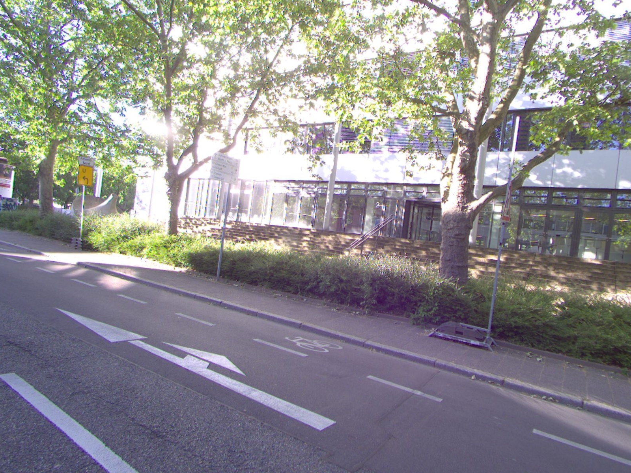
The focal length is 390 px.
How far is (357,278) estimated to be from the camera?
30.7 ft

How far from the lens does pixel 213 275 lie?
1196cm

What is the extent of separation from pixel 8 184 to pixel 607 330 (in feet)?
112

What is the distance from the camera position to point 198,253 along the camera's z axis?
40.7ft

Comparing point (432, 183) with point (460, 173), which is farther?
point (432, 183)

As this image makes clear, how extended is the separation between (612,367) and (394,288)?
410 cm

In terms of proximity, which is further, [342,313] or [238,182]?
[238,182]

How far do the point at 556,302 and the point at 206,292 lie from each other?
8.01 meters

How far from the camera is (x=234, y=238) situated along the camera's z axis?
21.2 metres

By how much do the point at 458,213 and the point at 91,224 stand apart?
14558 millimetres

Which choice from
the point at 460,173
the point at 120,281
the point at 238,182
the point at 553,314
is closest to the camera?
the point at 553,314

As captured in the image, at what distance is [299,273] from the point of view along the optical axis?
1044cm

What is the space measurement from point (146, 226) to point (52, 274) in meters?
6.60

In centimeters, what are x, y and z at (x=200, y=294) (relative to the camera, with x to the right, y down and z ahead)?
(-273, 133, 946)

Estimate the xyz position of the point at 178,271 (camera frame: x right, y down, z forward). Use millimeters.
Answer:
(-4373, 1085, 12645)

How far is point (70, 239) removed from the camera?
54.8 ft

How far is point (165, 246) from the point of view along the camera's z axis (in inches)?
535

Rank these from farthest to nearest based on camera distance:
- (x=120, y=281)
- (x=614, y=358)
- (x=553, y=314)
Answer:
(x=120, y=281), (x=553, y=314), (x=614, y=358)

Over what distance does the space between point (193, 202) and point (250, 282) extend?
2495 cm

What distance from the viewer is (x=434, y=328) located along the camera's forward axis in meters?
7.89

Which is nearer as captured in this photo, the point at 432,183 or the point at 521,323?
the point at 521,323

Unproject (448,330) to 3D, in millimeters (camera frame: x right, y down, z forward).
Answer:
(2510, 1696, 7172)

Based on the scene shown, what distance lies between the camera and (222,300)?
8819 millimetres
